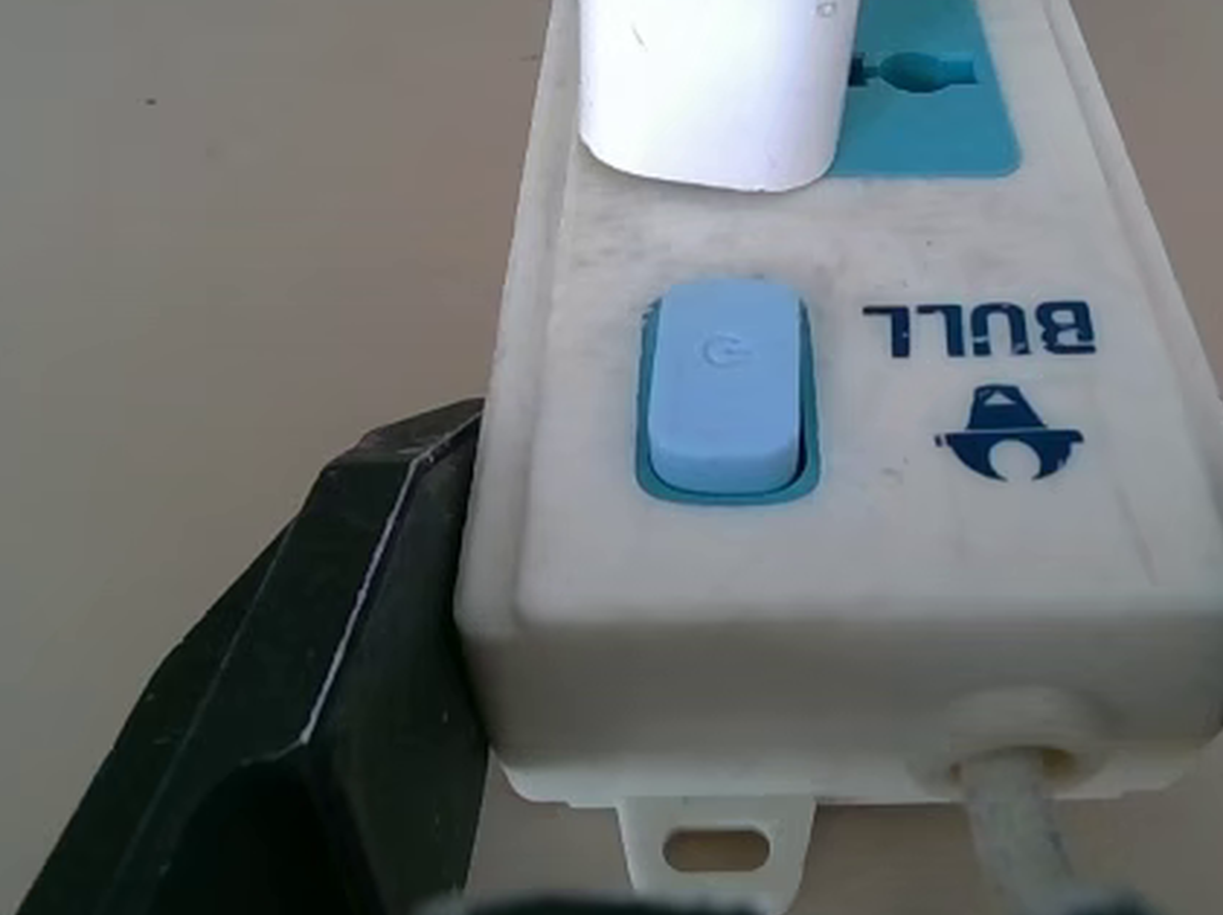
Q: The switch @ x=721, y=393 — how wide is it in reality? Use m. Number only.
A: 0.012
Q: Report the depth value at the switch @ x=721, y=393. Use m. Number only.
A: 0.080
